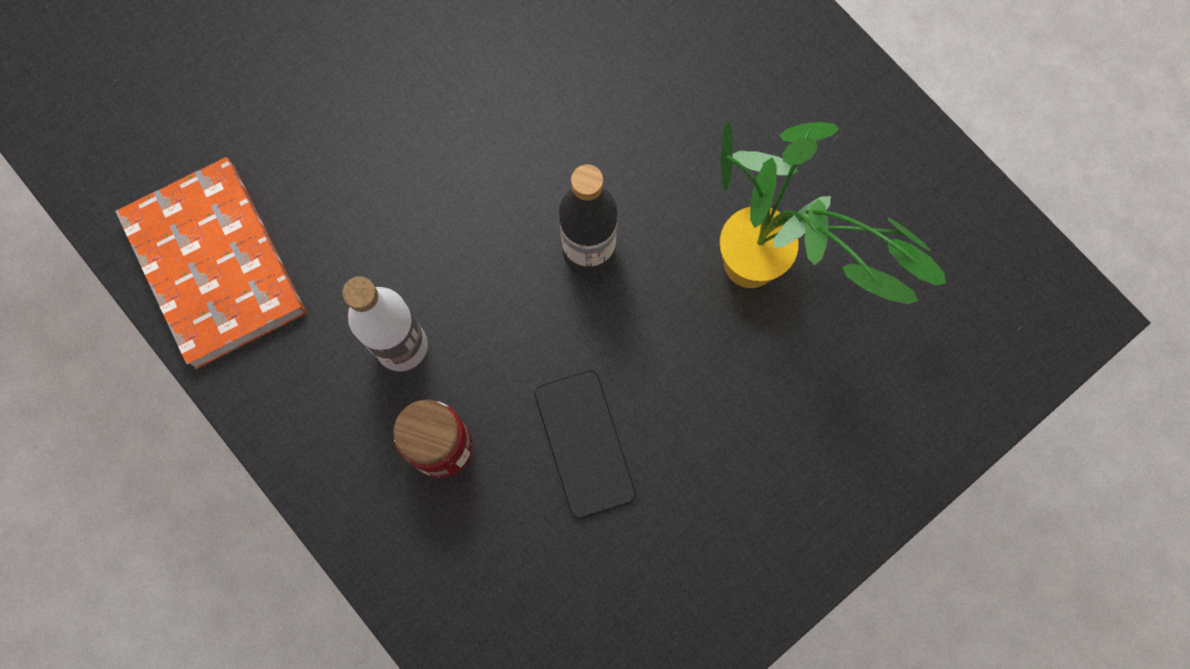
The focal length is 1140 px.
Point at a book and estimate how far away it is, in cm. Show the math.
Location: (210, 263)
Endpoints: (170, 184), (248, 342)
Size in the image = √((248 − 170)² + (342 − 184)²) = 176 px
Real size ≈ 20.5 cm
Depth = focal length × real size ÷ size in the image = 1140 × 20.5 ÷ 176 = 132.8 cm
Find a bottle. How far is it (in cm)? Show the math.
Location: (384, 324)
Endpoints: (362, 341), (404, 303)
Size in the image = √((404 − 362)² + (341 − 303)²) = 57 px
Real size ≈ 5.7 cm
Depth = focal length × real size ÷ size in the image = 1140 × 5.7 ÷ 57 = 114.0 cm
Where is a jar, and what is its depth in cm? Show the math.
Location: (432, 439)
Endpoints: (409, 462), (456, 415)
Size in the image = √((456 − 409)² + (462 − 415)²) = 66 px
Real size ≈ 6.6 cm
Depth = focal length × real size ÷ size in the image = 1140 × 6.6 ÷ 66 = 114.0 cm
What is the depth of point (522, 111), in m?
1.347
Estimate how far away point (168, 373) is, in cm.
206.1
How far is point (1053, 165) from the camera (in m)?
2.143
